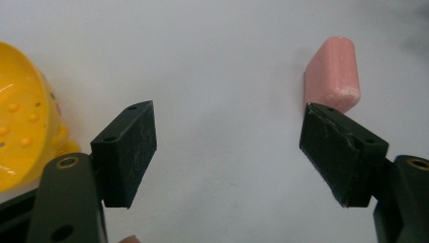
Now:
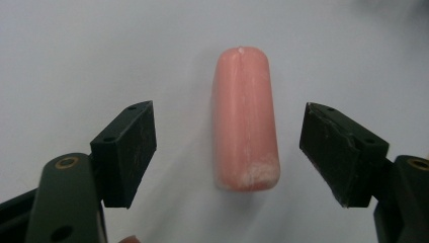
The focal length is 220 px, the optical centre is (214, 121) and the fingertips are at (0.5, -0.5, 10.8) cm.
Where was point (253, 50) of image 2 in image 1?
[346, 39]
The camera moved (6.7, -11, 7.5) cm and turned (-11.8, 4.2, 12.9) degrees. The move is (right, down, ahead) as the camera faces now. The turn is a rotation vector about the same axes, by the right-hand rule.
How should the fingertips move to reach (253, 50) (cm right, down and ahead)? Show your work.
In image 1: (346, 39)
Lens distortion: small
Corrected for the turn = (346, 39) rotated by (11.8, -4.2, -12.9) degrees = (311, -42)
Parallax in y = -42 − 50 = -92 px
Pixels from centre = -42 − 121 = -163 px
Depth = (focal length × move down − pixels from centre × move ahead) ÷ parallax = (220 × (-11) − (-163) × 7.5) ÷ (-92) = (-2420 − (-1222.5)) ÷ (-92) = -1197.5 ÷ (-92) = 13.0 cm
Right of the camera = (x − centre x) × depth ÷ focal length = (253 − 214) × 13.0 ÷ 220 = 2.3 cm
Down from the camera = (y − centre y) × depth ÷ focal length = (50 − 121) × 13.0 ÷ 220 = -4.2 cm
From the fingertips = (right, down, depth) − fingertips = (2.3, -4.2, 13.0) − (0.5, -0.5, 10.8) = (1.8, -3.7, 2.2) cm
Would closing now pinch that exact spot? no
